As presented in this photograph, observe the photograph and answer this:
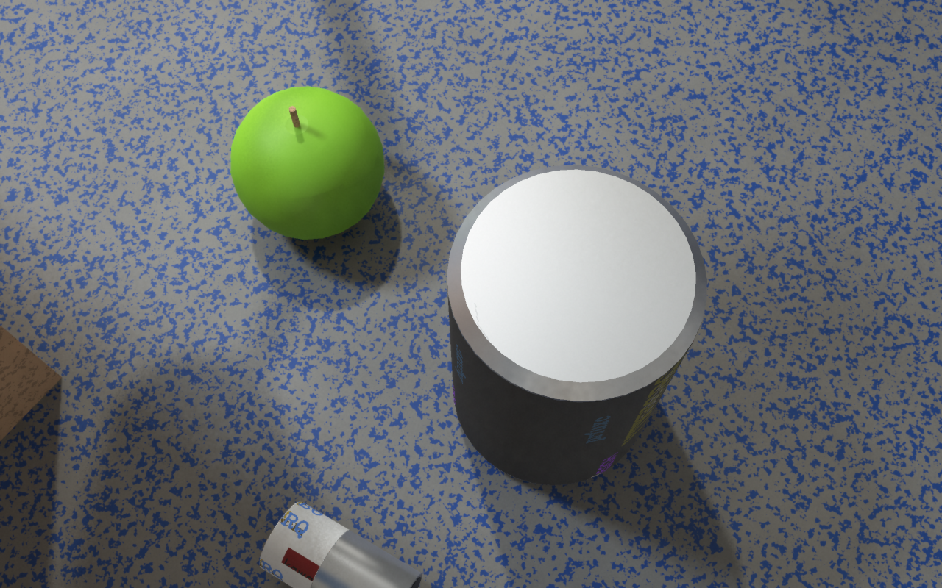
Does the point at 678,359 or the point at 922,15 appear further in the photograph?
the point at 922,15

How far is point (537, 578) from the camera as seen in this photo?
13.73 inches

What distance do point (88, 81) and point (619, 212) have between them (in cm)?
27.0

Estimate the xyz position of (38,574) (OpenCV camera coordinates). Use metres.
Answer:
(-0.154, 0.100, 0.350)

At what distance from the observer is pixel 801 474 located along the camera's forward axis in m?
0.364

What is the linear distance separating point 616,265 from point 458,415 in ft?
0.365

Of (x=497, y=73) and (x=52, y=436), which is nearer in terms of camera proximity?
(x=52, y=436)

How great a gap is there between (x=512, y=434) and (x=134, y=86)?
0.803 feet

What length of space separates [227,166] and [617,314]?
21.4cm

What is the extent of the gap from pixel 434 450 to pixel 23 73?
0.253 meters

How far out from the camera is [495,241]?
280 mm

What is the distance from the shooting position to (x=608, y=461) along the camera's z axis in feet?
1.129

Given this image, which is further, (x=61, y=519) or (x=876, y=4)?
(x=876, y=4)

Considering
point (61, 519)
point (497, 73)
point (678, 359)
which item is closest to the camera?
point (678, 359)

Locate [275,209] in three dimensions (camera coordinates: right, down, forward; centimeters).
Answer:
(-7.3, -3.2, 36.5)

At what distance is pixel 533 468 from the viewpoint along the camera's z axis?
338 mm

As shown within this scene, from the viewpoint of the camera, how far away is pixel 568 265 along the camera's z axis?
277mm

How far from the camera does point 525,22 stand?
44.7 cm

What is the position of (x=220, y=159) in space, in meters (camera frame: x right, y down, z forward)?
(-0.107, -0.057, 0.418)

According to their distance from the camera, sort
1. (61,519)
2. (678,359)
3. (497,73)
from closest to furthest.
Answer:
1. (678,359)
2. (61,519)
3. (497,73)

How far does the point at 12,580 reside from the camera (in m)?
0.349

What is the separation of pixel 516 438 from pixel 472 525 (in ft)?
0.196

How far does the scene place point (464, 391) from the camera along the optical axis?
318mm
